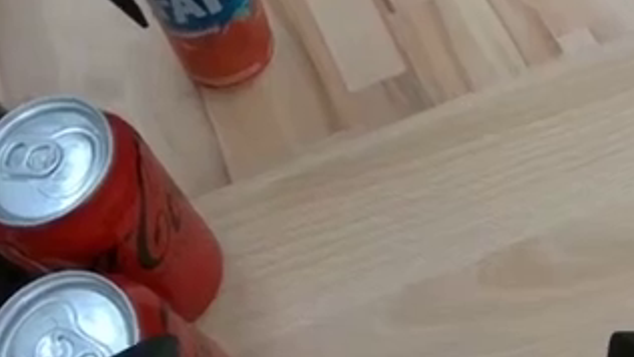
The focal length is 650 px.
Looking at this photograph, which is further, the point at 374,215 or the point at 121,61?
the point at 121,61

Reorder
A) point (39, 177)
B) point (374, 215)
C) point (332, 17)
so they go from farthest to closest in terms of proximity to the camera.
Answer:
point (332, 17)
point (374, 215)
point (39, 177)

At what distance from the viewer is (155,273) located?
27.4 centimetres

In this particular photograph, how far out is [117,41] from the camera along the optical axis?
0.498 metres

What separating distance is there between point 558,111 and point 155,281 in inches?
9.08

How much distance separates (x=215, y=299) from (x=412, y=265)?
0.103 m

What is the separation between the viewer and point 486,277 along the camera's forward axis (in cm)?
31.8

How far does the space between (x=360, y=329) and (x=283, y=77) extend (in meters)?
0.205

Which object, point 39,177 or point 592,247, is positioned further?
point 592,247

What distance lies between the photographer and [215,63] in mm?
432

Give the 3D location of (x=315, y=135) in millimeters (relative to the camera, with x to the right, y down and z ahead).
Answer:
(0, -27, 428)

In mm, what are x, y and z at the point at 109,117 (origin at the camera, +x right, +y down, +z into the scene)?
(-77, -22, 249)

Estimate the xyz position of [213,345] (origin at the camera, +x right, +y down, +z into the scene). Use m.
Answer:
(-0.043, 0.070, 0.269)

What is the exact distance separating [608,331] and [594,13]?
0.778 ft

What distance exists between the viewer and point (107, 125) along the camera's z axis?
0.800 ft

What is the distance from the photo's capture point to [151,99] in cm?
46.6

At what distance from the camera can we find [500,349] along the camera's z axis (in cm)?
29.9

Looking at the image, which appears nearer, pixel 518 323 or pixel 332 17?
pixel 518 323

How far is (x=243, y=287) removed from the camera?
1.101 ft

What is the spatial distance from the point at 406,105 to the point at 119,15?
235 mm

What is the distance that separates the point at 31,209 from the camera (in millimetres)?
232

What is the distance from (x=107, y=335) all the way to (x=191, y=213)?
0.106 metres

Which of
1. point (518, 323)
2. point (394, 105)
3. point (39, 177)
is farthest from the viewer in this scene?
point (394, 105)
